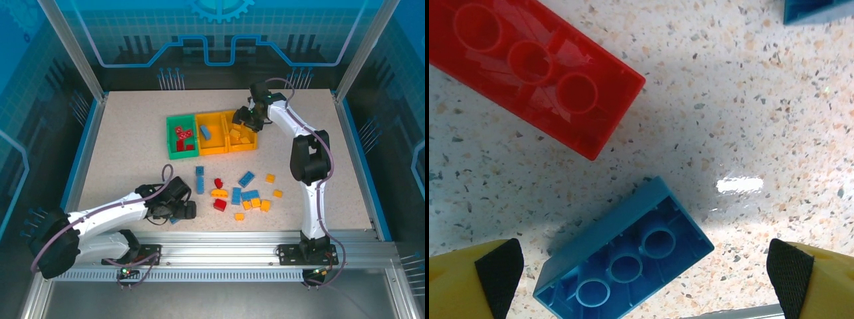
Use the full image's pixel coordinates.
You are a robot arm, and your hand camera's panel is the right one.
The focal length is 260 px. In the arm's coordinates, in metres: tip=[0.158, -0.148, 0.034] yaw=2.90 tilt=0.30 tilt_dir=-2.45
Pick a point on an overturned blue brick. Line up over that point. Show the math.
Overturned blue brick: at (629, 263)
Going straight down, the gripper lands at: (640, 237)
Error right in the image ≈ -0.004 m
Error up in the image ≈ -0.011 m
Image right, in the arm's axes = (cos(yaw), sin(yaw)) = (cos(2.90), sin(2.90)) = (-0.971, 0.239)
Image up, in the arm's axes = (-sin(yaw), cos(yaw)) = (-0.239, -0.971)
Move = error right * image right + error up * image up = -0.004 * (-0.971, 0.239) + (-0.011) * (-0.239, -0.971) = (0.007, 0.010) m
Target = tip + move = (0.158, -0.148) + (0.007, 0.010) = (0.165, -0.138) m
Distance to move = sqrt(0.007^2 + 0.010^2) = 0.012 m
Lined up before moving (within 0.02 m)? 0.012 < 0.02, so yes
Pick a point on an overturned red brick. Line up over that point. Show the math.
Overturned red brick: at (529, 63)
Going straight down, the gripper lands at: (640, 237)
Error right in the image ≈ -0.035 m
Error up in the image ≈ 0.066 m
Image right, in the arm's axes = (cos(yaw), sin(yaw)) = (cos(2.90), sin(2.90)) = (-0.971, 0.239)
Image up, in the arm's axes = (-sin(yaw), cos(yaw)) = (-0.239, -0.971)
Move = error right * image right + error up * image up = -0.035 * (-0.971, 0.239) + 0.066 * (-0.239, -0.971) = (0.018, -0.072) m
Target = tip + move = (0.158, -0.148) + (0.018, -0.072) = (0.176, -0.220) m
Distance to move = sqrt(0.018^2 + (-0.072)^2) = 0.074 m
Lined up before moving (within 0.02 m)? 0.074 >= 0.02, so no
